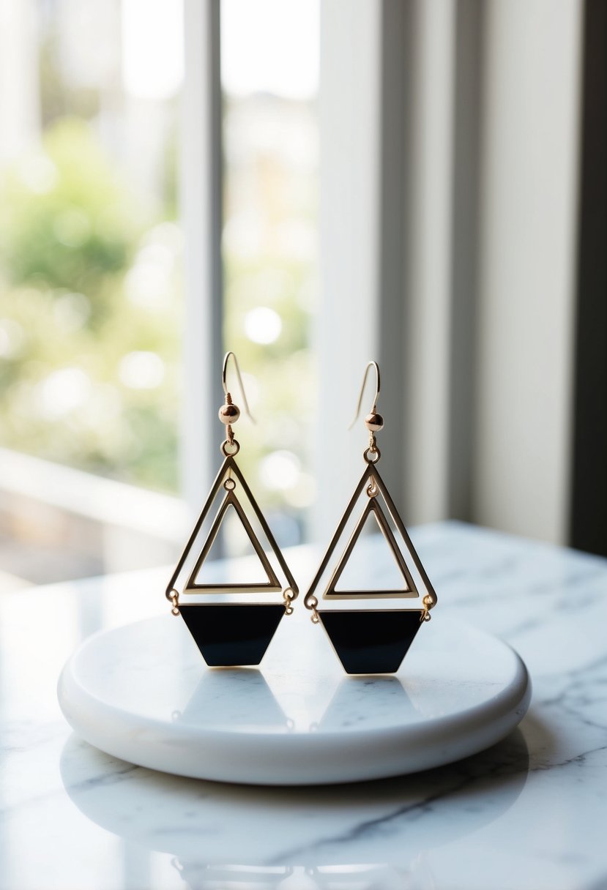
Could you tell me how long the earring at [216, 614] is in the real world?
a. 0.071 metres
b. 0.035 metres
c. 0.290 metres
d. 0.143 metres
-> a. 0.071 metres
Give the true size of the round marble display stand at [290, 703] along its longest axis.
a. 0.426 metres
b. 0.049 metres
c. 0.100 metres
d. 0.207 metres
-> c. 0.100 metres
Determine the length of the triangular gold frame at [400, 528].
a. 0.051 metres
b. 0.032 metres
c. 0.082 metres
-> b. 0.032 metres
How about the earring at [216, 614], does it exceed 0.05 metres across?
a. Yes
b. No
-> b. No
